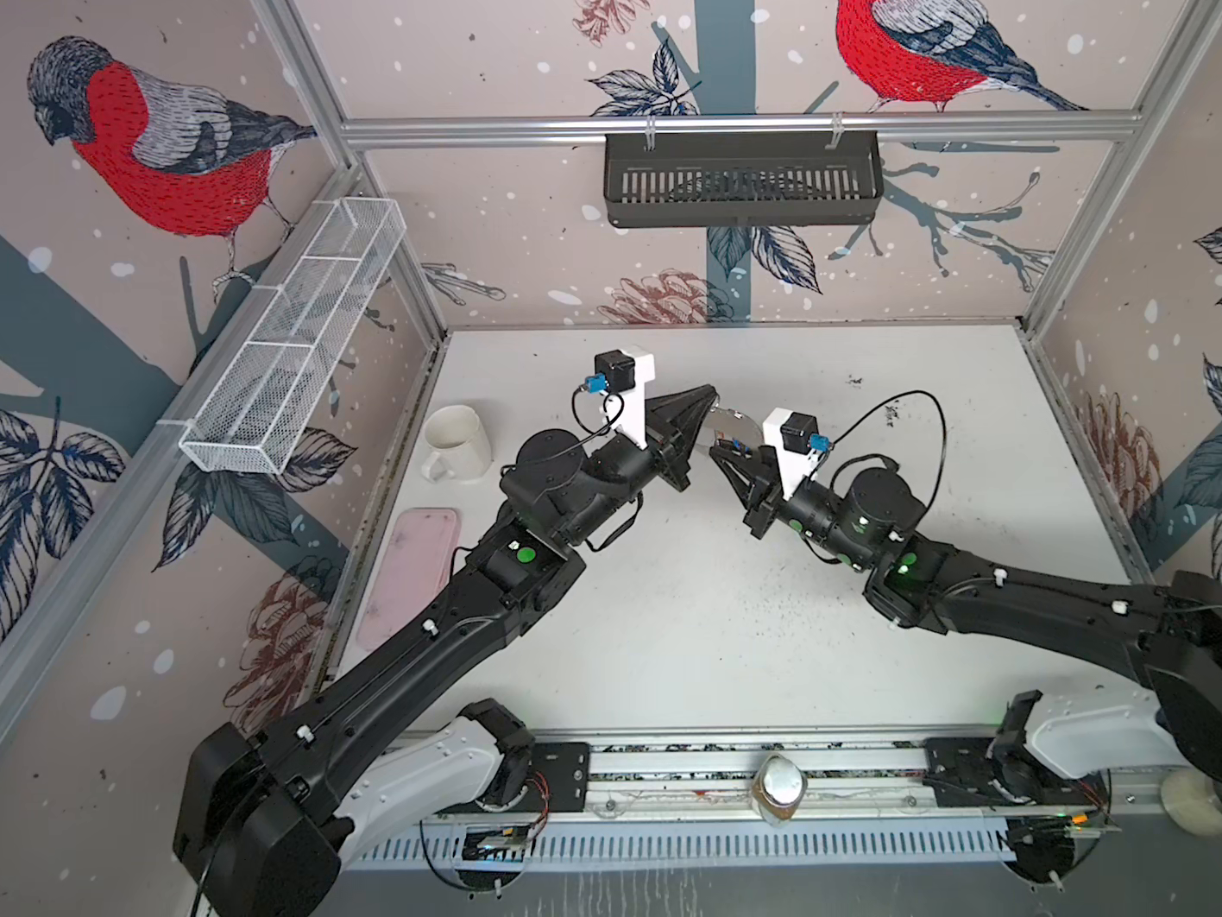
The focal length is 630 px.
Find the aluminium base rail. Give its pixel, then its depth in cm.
(629, 777), 75.9 cm
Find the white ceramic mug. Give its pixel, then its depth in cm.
(455, 436), 101.2 cm
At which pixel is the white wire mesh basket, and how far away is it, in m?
(248, 418), 0.723 m
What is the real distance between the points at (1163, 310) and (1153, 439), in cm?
19.1
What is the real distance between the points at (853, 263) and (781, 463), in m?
0.670
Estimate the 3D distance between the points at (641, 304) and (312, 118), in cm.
61.3
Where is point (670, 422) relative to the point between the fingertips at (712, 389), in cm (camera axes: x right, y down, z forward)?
-4.2, 3.1, -5.5
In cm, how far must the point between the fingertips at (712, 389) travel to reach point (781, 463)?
10.5
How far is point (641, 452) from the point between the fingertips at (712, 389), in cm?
10.9
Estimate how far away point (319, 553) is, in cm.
92.4
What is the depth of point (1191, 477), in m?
0.864
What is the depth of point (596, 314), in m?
1.286
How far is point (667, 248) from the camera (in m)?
1.168
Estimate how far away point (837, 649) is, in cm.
84.8
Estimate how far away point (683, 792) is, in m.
0.740
